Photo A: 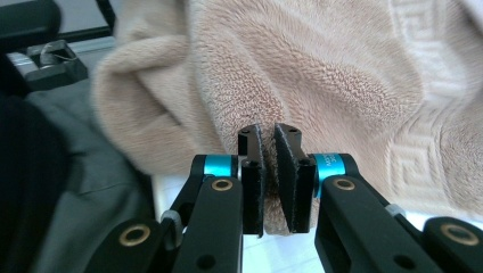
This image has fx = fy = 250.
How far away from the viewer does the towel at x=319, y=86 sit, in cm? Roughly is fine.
15 centimeters
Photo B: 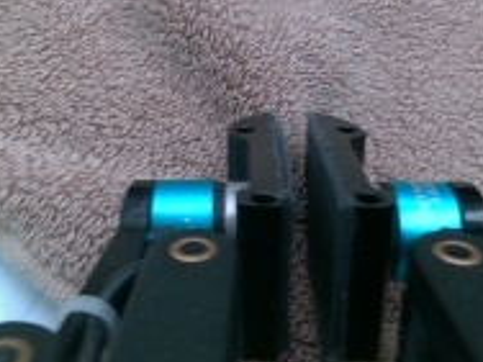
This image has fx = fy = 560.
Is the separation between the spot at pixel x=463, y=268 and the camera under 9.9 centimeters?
yes
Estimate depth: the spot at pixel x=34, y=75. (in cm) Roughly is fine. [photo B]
11 centimeters
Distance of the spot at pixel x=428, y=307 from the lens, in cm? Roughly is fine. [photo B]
7 centimeters
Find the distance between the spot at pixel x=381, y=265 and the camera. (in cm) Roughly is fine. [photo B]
8 centimeters
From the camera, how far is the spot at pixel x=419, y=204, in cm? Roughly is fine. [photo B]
8 centimeters
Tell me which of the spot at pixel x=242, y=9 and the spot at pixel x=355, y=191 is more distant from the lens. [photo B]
the spot at pixel x=242, y=9
